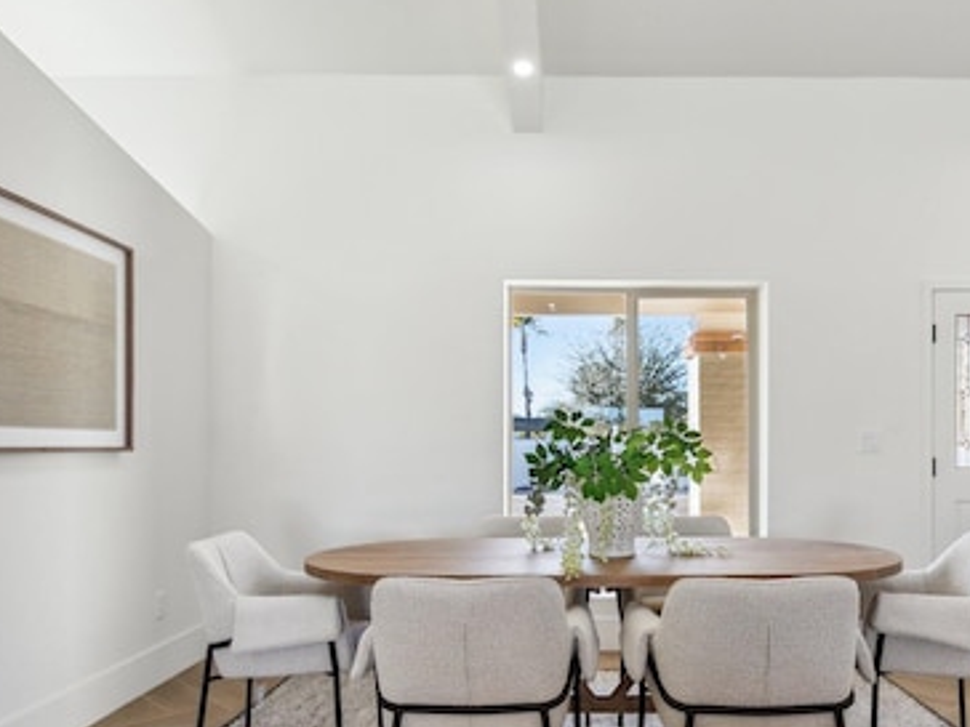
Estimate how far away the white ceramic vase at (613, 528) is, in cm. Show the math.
Opposite edges: (609, 497), (609, 560)
True size ≈ 20.6 cm
Size in pixels = 560 − 497 = 63 px
Focal length ≈ 750 px
Depth = focal length × true size / size in pixels = 750 × 20.6 / 63 = 245.2 cm
